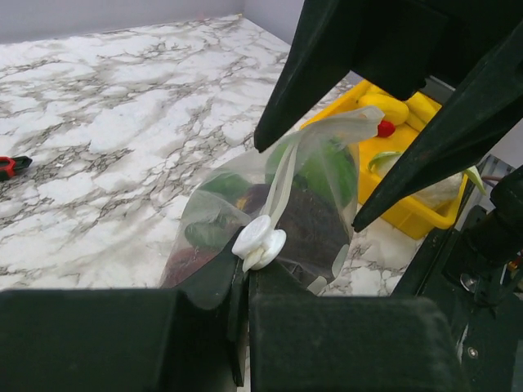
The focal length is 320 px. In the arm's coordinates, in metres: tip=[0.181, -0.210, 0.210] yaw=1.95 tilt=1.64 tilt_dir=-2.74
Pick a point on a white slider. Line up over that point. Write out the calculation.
White slider: pixel (260, 240)
Going straight down, the gripper lands at: (203, 368)
Gap right in the image ≈ -0.002 m
Gap up in the image ≈ -0.025 m, ignoring height (the point only appears above the landing spot because of the viewpoint)
Image right, in the arm's axes = (cos(yaw), sin(yaw)) = (cos(1.95), sin(1.95)) = (-0.370, 0.929)
Image up, in the arm's axes = (-sin(yaw), cos(yaw)) = (-0.929, -0.370)
Move = gap right × image right + gap up × image up = -0.002 × (-0.370, 0.929) + (-0.025) × (-0.929, -0.370) = (0.024, 0.007) m
Target = tip + move = (0.181, -0.210) + (0.024, 0.007) = (0.205, -0.203) m
Distance to move = √(0.024² + 0.007²) = 0.025 m
Lined up before moving (within 0.02 m)? 0.025 ≥ 0.02, so no
